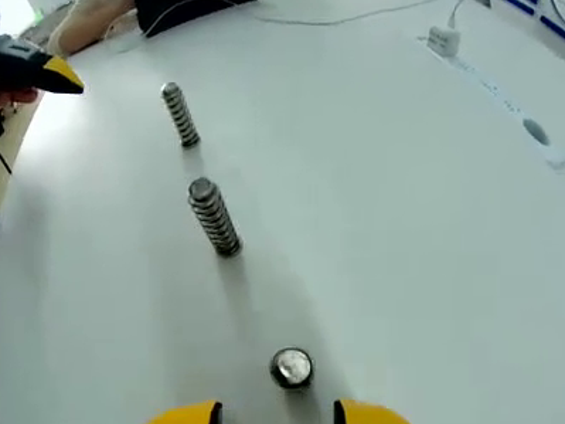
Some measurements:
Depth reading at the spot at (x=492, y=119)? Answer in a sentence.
By my estimate, the spot at (x=492, y=119) is 24.1 centimetres from the camera.

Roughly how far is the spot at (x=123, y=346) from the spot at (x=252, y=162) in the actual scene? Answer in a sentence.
The distance separating the spot at (x=123, y=346) and the spot at (x=252, y=162) is roughly 15.1 centimetres.

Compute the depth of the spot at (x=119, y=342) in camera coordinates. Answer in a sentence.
The distance from the camera to the spot at (x=119, y=342) comes out to 14.5 centimetres.

